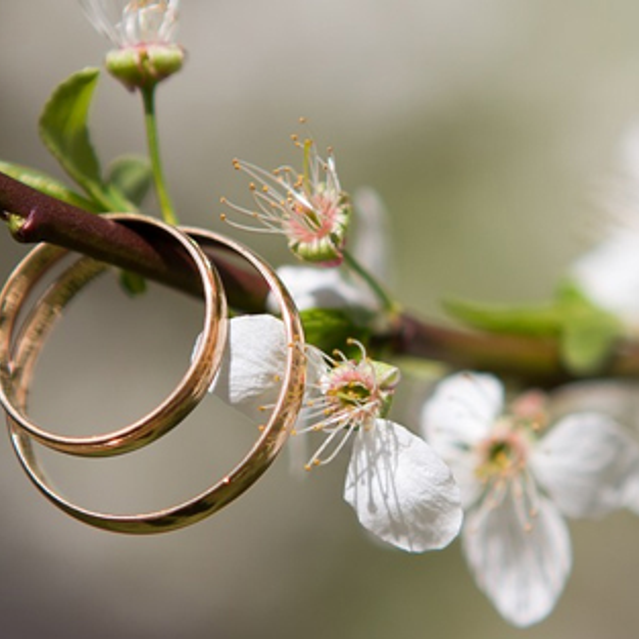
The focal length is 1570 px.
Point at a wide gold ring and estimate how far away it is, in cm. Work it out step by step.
Position in the image: (215, 490)
Edges: (7, 417), (305, 388)
Size in pixels = sqrt((305 - 7)^2 + (417 - 388)^2) = 299 px
True size ≈ 2.1 cm
Depth = focal length * true size / size in pixels = 1570 * 2.1 / 299 = 11.0 cm
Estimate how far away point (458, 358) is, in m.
0.14
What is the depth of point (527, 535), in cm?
13.3
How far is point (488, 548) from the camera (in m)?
0.13
